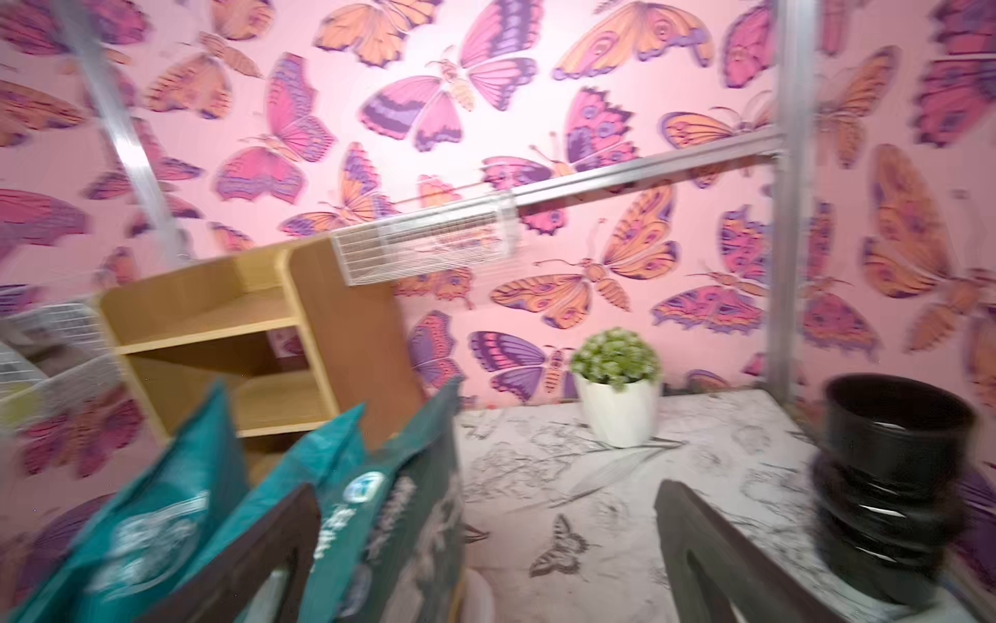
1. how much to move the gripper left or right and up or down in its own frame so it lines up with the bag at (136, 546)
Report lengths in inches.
left 9, then down 6
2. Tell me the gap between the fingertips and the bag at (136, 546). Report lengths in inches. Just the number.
11
